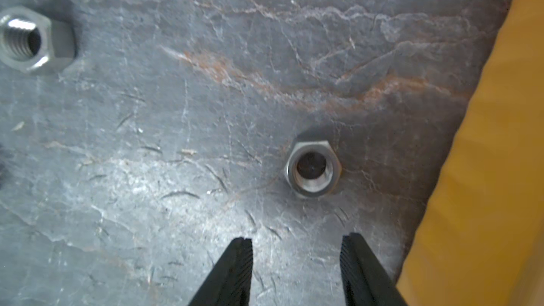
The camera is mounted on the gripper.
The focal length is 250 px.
If each object's y is its pixel distance from the top edge of the image, which is nearer zero, the shiny silver hex nut near (31, 41) or the small silver hexagonal metal nut near (314, 169)?
The shiny silver hex nut.
Which side of the small silver hexagonal metal nut near (314, 169), right or left from the camera's view, can a gripper come in from sideways with no risk of bumping the shiny silver hex nut near (31, 41)?
Right.
Plotting raw top-origin pixel (x, y) centers on a standard y-up chart, which point sits nearer the chart's top, the shiny silver hex nut near (31, 41) or the small silver hexagonal metal nut near (314, 169)?
The small silver hexagonal metal nut.
Viewing this image upside down (turned, not mirrored), which side of the small silver hexagonal metal nut near (314, 169) is the shiny silver hex nut near (31, 41) on, left or right?
Right.
